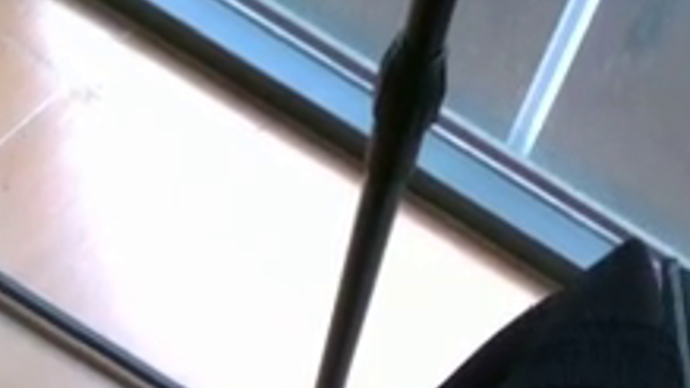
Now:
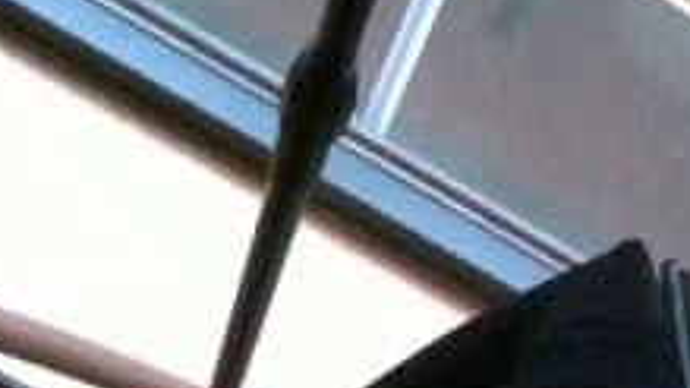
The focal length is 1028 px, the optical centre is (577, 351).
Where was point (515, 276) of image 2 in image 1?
hidden
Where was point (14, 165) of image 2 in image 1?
[171, 170]
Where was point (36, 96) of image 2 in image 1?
[196, 105]
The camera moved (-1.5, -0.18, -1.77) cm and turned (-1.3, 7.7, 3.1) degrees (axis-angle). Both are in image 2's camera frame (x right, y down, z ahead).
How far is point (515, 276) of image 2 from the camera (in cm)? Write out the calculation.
Match in image 1: hidden, so can't triangulate
Depth ≈ 133.0 cm
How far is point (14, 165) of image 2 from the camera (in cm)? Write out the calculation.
Match in image 1: (171, 170)
Lens distortion: too large to triangulate
Depth ≈ 113.7 cm
